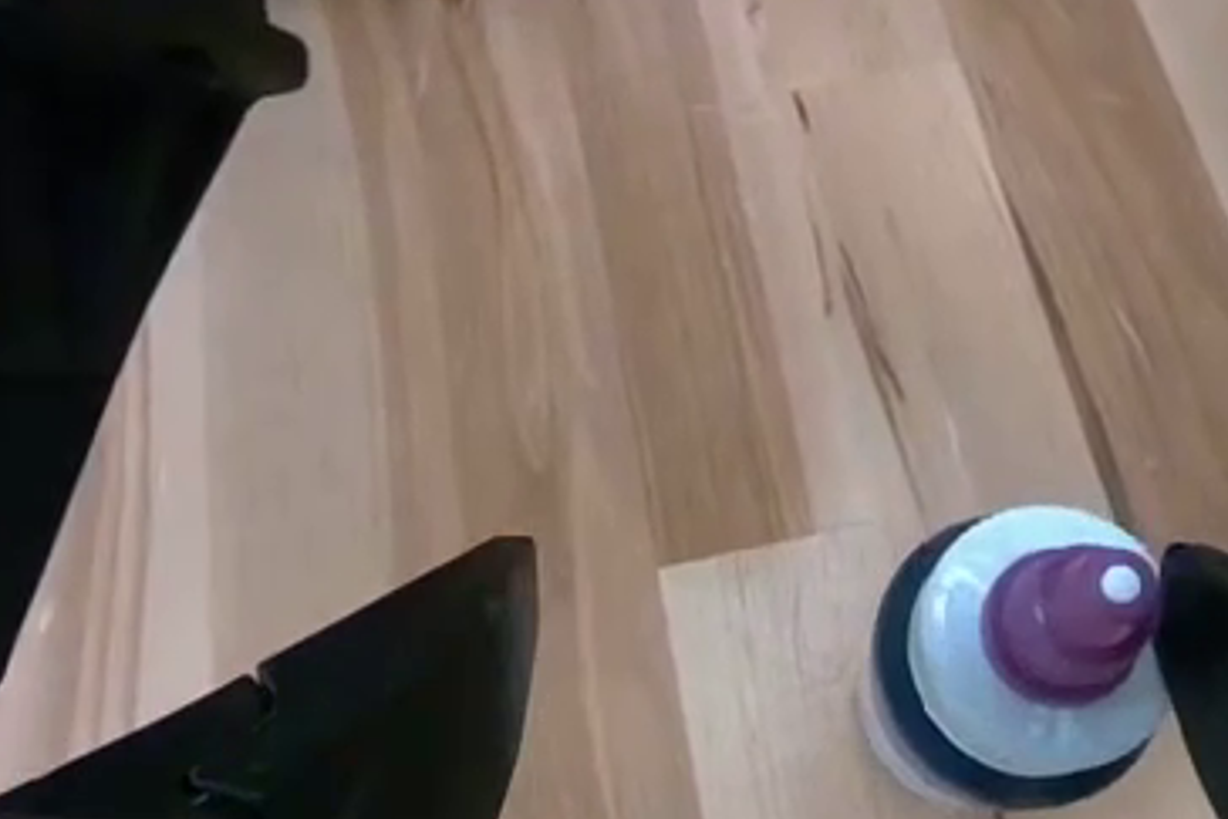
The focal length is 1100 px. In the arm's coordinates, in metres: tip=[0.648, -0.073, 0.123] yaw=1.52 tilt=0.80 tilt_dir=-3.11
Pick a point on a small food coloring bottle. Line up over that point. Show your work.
Small food coloring bottle: pixel (1023, 662)
Spot straight below the gripper: (877, 751)
Offset right in the image ~ 0.014 m
Offset up in the image ~ -0.006 m, ignoring height (the point only appears above the landing spot because of the viewpoint)
Image right, in the arm's axes = (cos(yaw), sin(yaw)) = (cos(1.52), sin(1.52)) = (0.051, 0.999)
Image up, in the arm's axes = (-sin(yaw), cos(yaw)) = (-0.999, 0.051)
Move = offset right * image right + offset up * image up = 0.014 * (0.051, 0.999) + (-0.006) * (-0.999, 0.051) = (0.007, 0.014) m
New position = tip + move = (0.648, -0.073) + (0.007, 0.014) = (0.655, -0.059) m
Length of the move = sqrt(0.007**2 + 0.014**2) = 0.016 m
Lined up before the move (within 0.02 m)? 0.016 < 0.02, so yes
